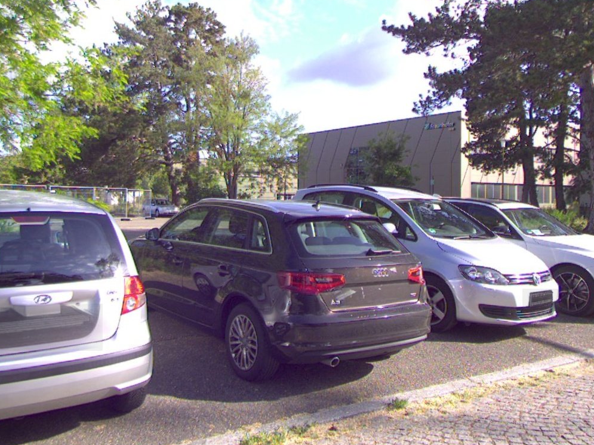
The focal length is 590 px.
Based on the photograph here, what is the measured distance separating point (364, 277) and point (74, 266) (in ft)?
7.52

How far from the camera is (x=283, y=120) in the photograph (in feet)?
148

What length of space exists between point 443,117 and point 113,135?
33.6m

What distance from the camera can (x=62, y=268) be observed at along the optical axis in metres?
3.74

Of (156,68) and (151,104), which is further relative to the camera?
(151,104)

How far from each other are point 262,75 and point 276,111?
309 cm

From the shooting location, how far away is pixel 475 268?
6778 millimetres

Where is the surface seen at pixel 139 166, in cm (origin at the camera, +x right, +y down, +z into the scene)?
(-1394, -478, 5061)

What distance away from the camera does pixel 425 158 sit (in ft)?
208

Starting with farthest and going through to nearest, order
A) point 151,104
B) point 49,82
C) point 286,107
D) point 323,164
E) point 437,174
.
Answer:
point 323,164, point 437,174, point 151,104, point 286,107, point 49,82

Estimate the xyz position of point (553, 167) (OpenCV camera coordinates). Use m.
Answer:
(20.05, -4.21, 48.09)

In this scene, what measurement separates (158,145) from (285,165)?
1126cm

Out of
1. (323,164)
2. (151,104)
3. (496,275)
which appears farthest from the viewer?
(323,164)

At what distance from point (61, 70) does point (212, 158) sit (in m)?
36.2

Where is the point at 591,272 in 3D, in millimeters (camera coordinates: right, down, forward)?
(3805, 612, 8050)

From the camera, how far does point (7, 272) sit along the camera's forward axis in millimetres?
3654

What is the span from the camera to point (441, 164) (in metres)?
62.0

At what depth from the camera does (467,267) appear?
6.78 meters

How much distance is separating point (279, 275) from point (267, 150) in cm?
4131

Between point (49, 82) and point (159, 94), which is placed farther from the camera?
point (159, 94)

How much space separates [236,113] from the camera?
145 ft

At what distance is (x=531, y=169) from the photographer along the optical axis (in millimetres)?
42443

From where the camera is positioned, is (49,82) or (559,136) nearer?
(49,82)
